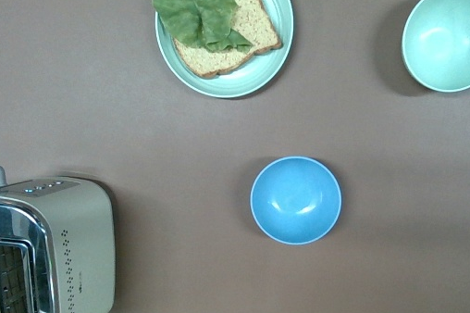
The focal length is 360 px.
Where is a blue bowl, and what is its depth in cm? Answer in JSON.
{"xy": [296, 201], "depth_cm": 58.4}
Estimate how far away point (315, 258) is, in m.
0.61
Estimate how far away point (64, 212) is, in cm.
47.7
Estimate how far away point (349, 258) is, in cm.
61.1
